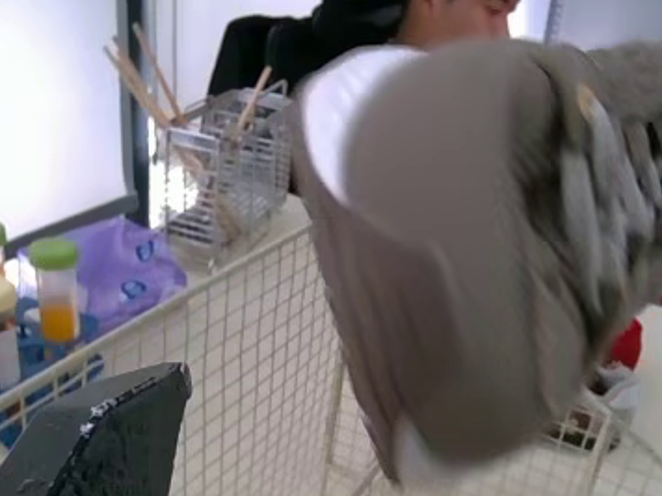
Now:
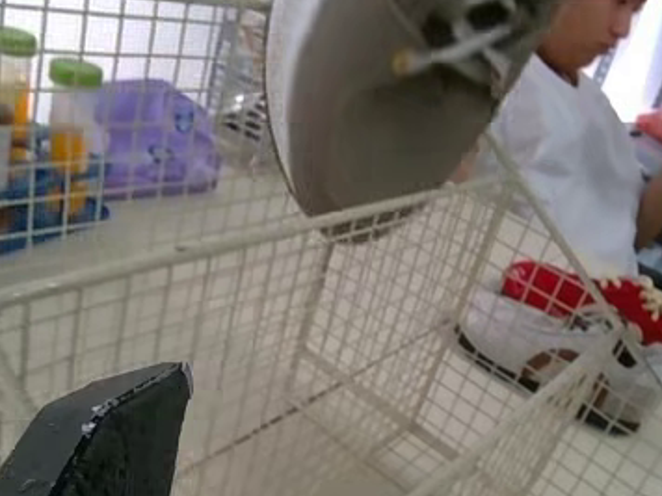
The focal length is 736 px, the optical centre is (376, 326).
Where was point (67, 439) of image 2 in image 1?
on the gripper
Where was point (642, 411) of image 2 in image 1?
[623, 428]
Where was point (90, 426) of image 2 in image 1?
on the gripper
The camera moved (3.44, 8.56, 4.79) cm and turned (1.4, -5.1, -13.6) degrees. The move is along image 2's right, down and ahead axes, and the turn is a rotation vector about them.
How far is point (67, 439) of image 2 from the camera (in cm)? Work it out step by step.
In image 1: it moves with the camera, so can't triangulate
Depth ≈ 7.0 cm
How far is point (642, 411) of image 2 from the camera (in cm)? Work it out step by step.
In image 1: (623, 428)
Lens distortion: small
With the camera's turn undone = (623, 428) rotated by (-1.4, 5.1, 13.6) degrees = (664, 515)
Parallax in y = 515 − 411 = 104 px
Pixels from centre = 515 − 326 = 189 px
Depth = (focal length × move down − pixels from centre × move ahead) ÷ parallax = (736 × 8.56 − 189 × 4.79) ÷ 104 = (6300.16 − 905.31) ÷ 104 = 5394.85 ÷ 104 = 51.9 cm
